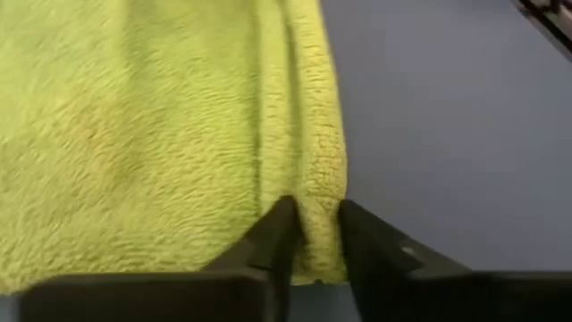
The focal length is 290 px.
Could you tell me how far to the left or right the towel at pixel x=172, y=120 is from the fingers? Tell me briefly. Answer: 5.5 centimetres left.
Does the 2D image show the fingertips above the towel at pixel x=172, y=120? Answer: No.
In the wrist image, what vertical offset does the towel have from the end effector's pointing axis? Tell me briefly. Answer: About 3.3 centimetres up.
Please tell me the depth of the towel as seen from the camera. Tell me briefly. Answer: The depth is 11.2 centimetres.
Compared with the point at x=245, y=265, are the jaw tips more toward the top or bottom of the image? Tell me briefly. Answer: The jaw tips are closer to the top edge than the point at x=245, y=265.
